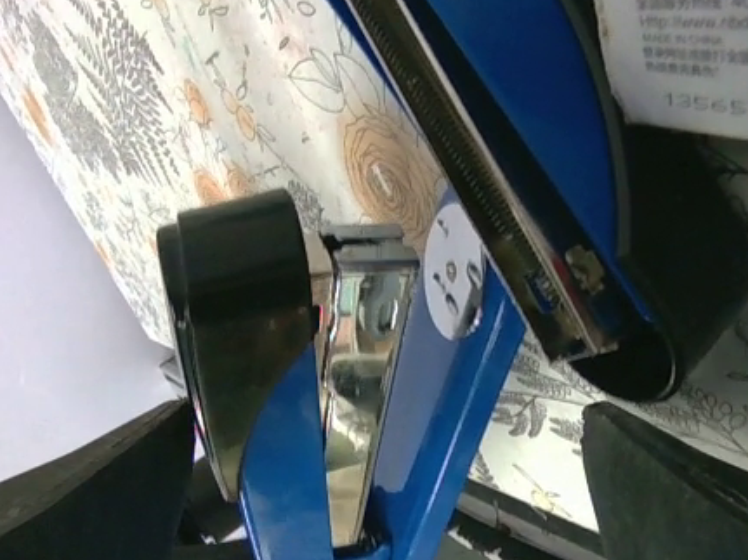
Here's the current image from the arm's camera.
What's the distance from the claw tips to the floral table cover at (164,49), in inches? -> 7.2 inches
